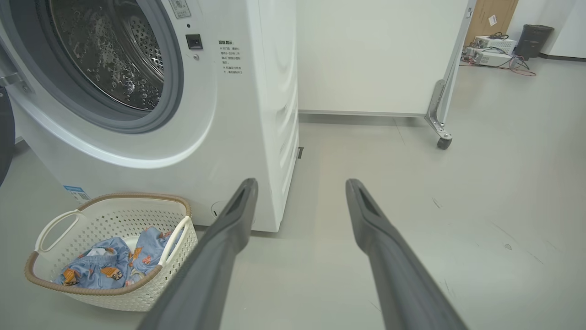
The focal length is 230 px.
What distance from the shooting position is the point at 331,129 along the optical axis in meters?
1.039

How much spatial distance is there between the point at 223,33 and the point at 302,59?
666 millimetres

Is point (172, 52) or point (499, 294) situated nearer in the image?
point (172, 52)

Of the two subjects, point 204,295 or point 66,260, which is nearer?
point 204,295

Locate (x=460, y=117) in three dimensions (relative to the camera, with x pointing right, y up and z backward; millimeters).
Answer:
(844, 226, -1111)

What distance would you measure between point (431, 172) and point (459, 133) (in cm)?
36.8

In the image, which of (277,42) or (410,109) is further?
(410,109)

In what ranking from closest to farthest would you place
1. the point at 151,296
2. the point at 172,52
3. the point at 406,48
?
the point at 172,52 < the point at 151,296 < the point at 406,48

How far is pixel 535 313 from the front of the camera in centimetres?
41.7

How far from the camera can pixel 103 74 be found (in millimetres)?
526

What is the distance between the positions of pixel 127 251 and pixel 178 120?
1.150 feet

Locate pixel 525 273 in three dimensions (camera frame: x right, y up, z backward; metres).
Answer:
(0.533, -0.253, -0.483)

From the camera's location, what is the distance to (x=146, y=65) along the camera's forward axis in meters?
0.611

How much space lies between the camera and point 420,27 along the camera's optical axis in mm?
787

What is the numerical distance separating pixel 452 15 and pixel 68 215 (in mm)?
1239

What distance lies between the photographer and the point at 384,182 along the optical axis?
743mm

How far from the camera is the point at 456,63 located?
86.9 cm

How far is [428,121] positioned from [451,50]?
11.15 inches

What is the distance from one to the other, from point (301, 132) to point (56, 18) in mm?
799

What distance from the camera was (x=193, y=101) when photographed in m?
0.383

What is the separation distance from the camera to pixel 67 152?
48.3 centimetres

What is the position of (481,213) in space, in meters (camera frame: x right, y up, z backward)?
(0.543, -0.146, -0.628)

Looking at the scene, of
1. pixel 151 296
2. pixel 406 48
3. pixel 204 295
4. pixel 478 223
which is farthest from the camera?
pixel 406 48
